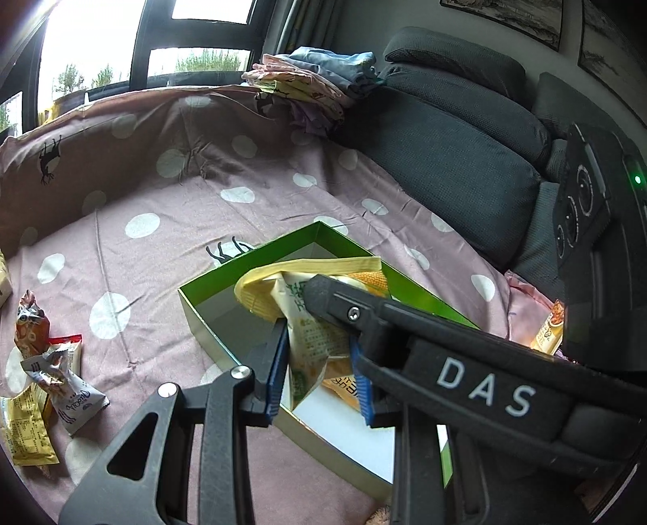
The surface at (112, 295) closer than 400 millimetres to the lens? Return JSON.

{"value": true}

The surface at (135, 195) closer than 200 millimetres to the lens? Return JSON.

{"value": false}

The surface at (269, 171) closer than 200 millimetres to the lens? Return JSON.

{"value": false}

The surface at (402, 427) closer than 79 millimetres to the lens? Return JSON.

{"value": true}

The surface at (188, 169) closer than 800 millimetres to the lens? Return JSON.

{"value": true}

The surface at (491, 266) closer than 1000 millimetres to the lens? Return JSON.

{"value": true}

